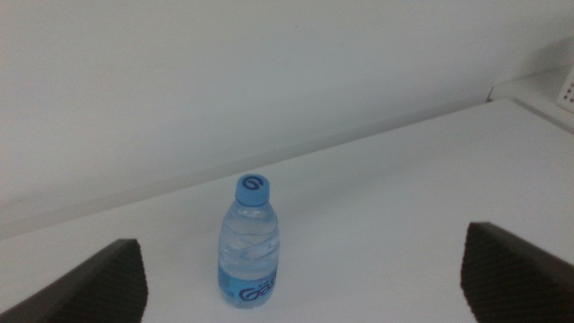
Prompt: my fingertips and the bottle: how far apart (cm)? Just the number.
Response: 28.7

